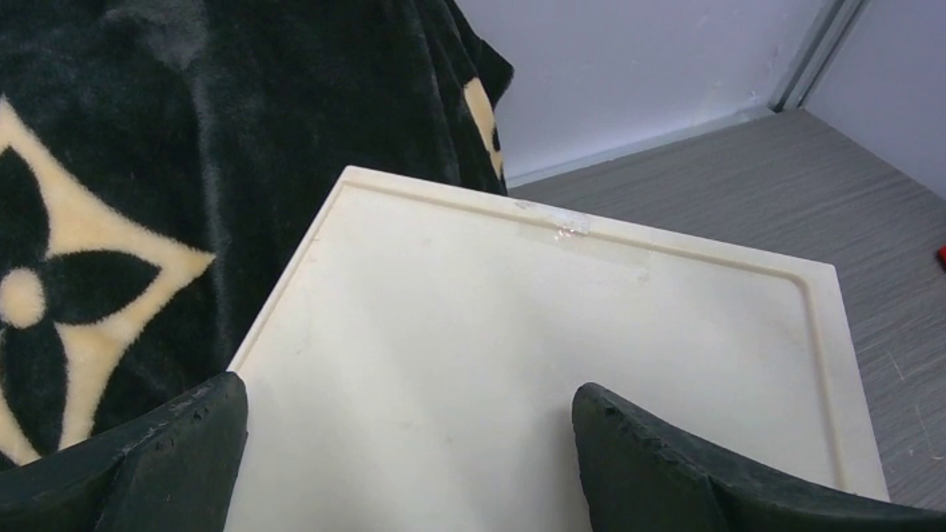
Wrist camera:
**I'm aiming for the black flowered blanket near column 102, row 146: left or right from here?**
left

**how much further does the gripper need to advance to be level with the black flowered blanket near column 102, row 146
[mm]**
135

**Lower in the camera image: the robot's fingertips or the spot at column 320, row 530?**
the spot at column 320, row 530

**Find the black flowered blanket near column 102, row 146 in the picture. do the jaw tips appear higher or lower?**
lower

